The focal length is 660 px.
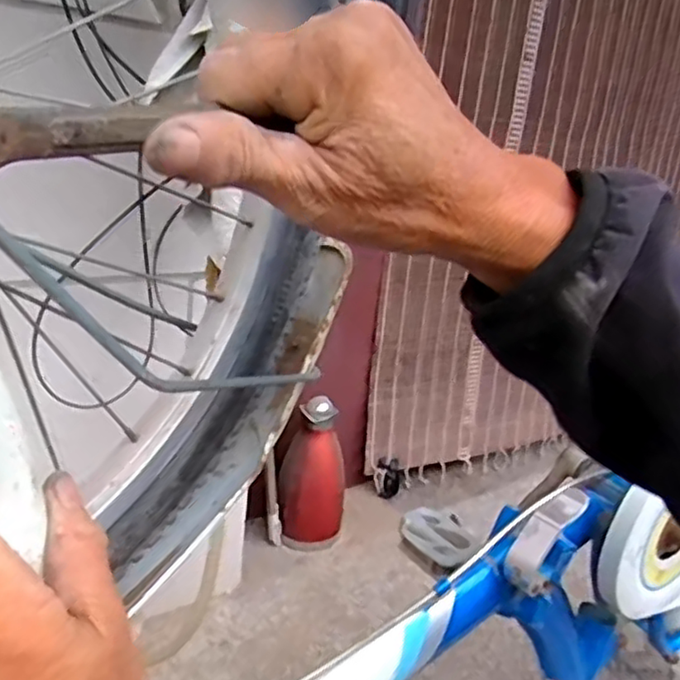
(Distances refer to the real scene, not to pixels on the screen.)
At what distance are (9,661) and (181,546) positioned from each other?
171 millimetres

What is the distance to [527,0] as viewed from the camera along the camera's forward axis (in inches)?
49.12

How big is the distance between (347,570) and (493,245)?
1.121 meters

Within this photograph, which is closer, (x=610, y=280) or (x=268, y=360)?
(x=610, y=280)

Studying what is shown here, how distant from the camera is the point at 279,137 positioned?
21.1 centimetres

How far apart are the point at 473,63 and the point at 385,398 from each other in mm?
706

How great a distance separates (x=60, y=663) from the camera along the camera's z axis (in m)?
0.214

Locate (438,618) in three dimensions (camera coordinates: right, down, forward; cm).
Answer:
(7.3, 20.7, 48.8)

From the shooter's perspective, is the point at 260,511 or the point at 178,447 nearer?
the point at 178,447

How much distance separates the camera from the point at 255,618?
3.632 feet

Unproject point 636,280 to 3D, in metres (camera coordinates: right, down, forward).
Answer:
(0.104, -0.021, 0.231)

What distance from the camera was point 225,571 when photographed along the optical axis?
115.0 centimetres

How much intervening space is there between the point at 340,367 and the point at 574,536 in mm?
922

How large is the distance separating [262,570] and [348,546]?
18.9 cm

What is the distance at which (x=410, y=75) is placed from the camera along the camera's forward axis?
0.218m

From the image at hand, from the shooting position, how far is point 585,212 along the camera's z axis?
23.6 cm

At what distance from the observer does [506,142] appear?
1.364 m

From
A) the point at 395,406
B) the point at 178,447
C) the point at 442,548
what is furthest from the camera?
the point at 395,406

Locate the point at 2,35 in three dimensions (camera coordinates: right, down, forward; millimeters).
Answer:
(-336, -302, 654)

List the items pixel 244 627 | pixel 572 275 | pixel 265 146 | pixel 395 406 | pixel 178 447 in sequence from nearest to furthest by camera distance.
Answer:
pixel 265 146
pixel 572 275
pixel 178 447
pixel 244 627
pixel 395 406

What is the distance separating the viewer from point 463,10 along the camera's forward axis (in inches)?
46.11

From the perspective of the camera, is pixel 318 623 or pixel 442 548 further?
pixel 318 623

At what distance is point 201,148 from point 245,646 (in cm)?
101.5
